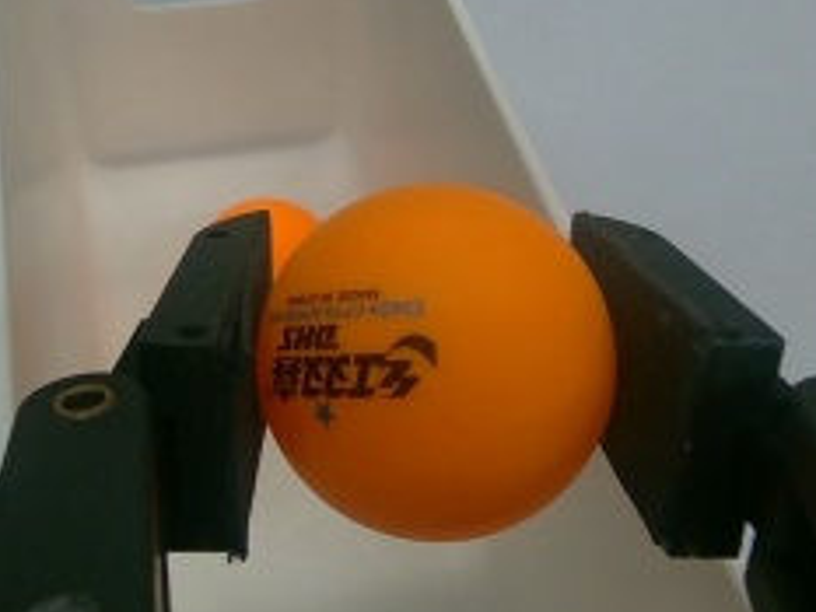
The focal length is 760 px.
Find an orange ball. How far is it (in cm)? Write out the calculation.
Position in the image: (439, 347)
Opposite edges: (257, 363), (614, 363)
Size in pixels = 614 − 257 = 357 px
Real size ≈ 4.1 cm
Distance = focal length × real size ÷ size in pixels = 760 × 4.1 ÷ 357 = 8.7 cm
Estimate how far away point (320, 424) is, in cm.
8.2
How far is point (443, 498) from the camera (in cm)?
8.1
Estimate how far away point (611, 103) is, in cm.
29.0
